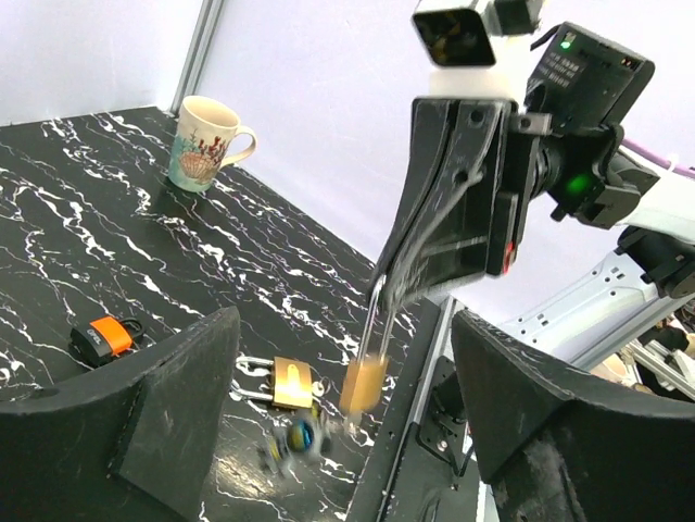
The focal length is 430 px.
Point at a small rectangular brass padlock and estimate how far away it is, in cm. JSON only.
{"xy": [290, 375], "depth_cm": 53.7}
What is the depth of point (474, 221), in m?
0.248
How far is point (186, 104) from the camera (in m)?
0.661
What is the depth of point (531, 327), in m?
0.550
